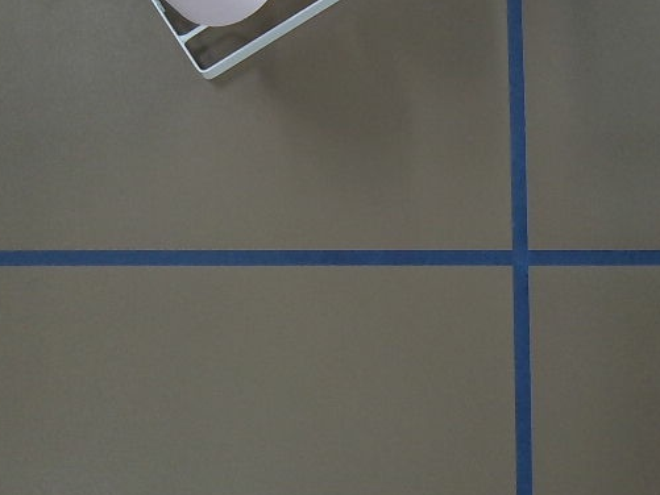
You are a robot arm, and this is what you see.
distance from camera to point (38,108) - 41.1 cm
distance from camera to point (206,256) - 39.8 cm
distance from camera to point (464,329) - 38.3 cm
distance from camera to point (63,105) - 40.9 cm
